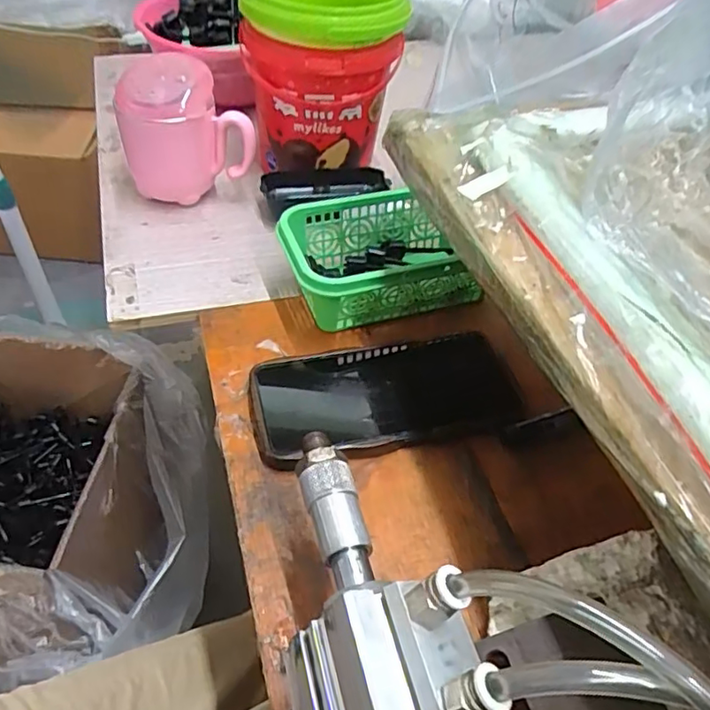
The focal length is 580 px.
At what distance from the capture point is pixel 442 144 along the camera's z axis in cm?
32.4

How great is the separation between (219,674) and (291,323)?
279 millimetres

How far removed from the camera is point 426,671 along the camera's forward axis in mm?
185

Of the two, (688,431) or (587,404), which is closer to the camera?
(688,431)

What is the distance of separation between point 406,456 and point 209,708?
248 mm

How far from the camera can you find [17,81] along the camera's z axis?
98.9 cm

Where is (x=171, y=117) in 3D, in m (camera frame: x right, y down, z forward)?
(-0.143, -0.184, 0.456)

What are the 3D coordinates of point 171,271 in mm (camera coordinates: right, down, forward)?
(-146, -66, 458)

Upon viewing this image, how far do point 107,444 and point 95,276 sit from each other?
0.94 metres

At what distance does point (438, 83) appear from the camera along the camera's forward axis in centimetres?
42.9

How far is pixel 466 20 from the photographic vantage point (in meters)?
0.48

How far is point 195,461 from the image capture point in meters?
0.63

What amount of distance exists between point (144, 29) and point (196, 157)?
216 millimetres

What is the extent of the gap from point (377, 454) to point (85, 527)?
1.462 feet

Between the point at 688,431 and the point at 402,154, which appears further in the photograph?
the point at 402,154

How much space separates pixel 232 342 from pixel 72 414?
0.54 metres

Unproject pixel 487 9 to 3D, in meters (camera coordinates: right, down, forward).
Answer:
(0.109, -0.286, 0.505)

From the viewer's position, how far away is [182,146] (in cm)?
47.2

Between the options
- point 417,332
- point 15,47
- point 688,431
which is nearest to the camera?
point 688,431

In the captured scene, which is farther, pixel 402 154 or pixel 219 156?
pixel 219 156

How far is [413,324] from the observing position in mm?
427

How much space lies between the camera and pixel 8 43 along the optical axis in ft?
2.91

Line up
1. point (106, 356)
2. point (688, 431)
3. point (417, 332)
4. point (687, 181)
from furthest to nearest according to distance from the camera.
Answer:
point (106, 356) → point (417, 332) → point (687, 181) → point (688, 431)
